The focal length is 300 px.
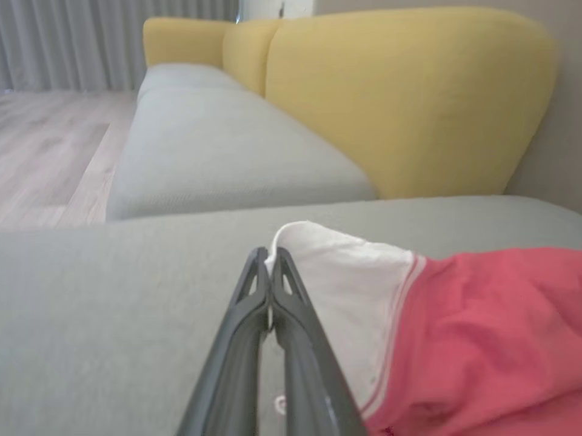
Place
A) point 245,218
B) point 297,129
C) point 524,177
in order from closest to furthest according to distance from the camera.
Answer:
1. point 245,218
2. point 524,177
3. point 297,129

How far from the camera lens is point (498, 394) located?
0.16 meters

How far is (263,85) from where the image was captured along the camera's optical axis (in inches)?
61.92

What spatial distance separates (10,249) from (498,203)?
0.73 metres

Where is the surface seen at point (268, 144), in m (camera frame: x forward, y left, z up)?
(0.709, 0.055, 0.175)

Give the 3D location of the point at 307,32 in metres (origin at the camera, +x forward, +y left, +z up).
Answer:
(1.097, -0.057, 0.674)

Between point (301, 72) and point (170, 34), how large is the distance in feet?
6.08

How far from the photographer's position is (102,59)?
9.706 ft

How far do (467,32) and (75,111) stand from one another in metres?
2.72

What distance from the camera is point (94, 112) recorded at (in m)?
2.28

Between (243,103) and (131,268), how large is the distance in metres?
0.94

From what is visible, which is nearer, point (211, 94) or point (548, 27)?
point (548, 27)

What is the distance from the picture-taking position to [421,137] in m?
0.63

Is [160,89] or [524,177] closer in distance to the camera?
[524,177]

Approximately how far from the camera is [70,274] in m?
0.27

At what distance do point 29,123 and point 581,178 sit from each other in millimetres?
2747

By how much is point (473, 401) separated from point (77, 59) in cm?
393.9

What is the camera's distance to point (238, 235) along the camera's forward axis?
0.36 meters

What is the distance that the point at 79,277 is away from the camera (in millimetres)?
266

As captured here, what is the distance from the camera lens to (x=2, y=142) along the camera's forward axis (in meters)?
1.54

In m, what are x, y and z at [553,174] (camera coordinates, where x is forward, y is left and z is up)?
(0.692, -0.589, 0.097)

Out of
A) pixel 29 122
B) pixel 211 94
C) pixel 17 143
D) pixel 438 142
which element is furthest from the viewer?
pixel 29 122

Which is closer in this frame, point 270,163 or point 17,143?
point 270,163
